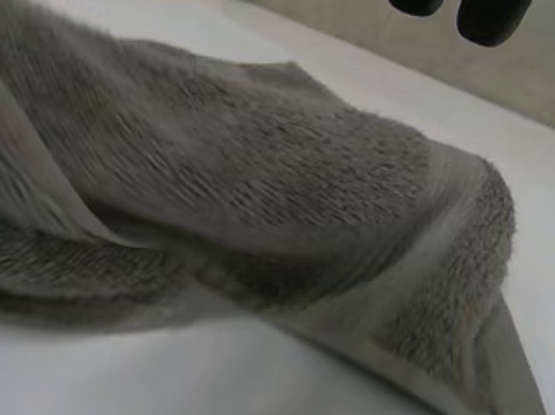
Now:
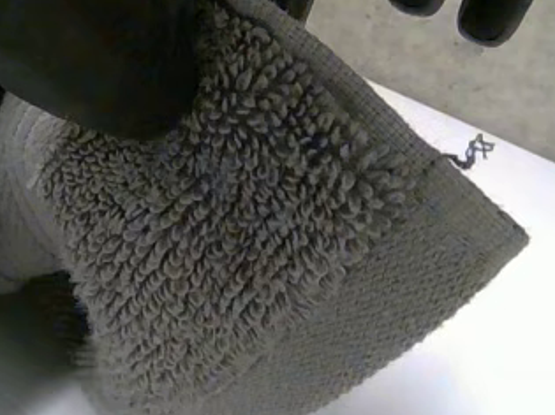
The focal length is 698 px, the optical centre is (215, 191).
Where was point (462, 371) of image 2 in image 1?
out of view
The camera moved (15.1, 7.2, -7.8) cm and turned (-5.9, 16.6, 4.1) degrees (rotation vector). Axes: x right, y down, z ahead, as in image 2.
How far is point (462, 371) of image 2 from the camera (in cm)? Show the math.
Same point in image 1: out of view, so can't triangulate
Depth by eye ≈ 34.1 cm
